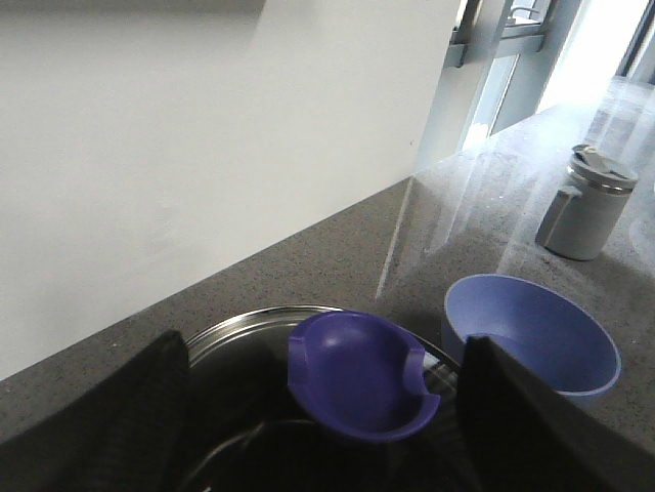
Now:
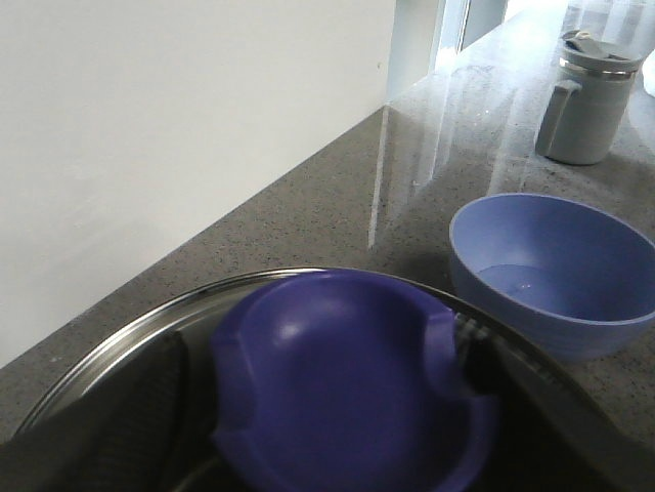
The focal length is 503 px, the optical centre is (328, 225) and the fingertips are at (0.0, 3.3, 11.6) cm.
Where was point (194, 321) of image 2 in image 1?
[261, 329]
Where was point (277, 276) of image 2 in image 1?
[318, 309]
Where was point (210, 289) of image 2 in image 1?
[271, 310]
